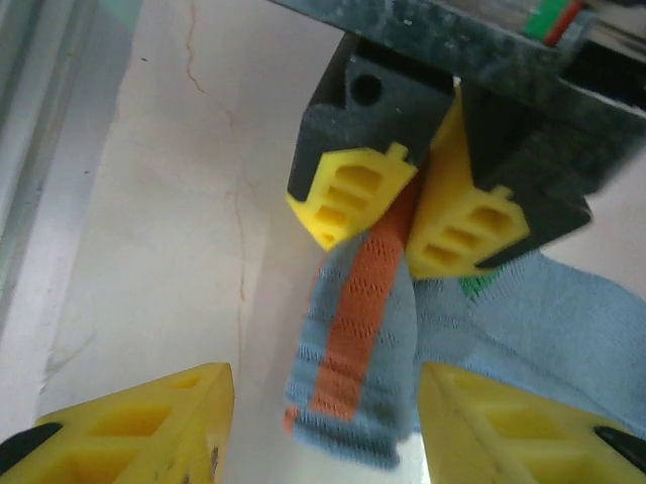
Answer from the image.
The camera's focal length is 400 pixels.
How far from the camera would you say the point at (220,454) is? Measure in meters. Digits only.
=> 0.085
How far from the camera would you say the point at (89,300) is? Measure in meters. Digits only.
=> 0.124
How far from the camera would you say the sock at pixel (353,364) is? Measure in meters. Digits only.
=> 0.096
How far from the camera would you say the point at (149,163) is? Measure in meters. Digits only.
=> 0.139
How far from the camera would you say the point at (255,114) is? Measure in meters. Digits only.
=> 0.154
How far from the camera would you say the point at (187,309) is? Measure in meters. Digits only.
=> 0.130
